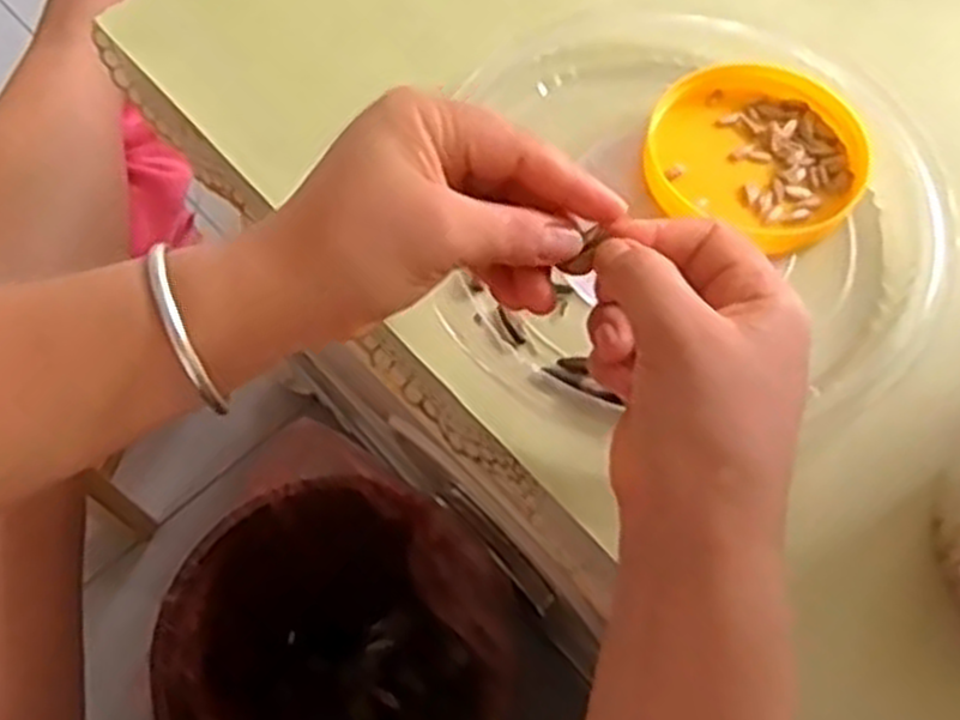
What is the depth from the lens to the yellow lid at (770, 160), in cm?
44.8
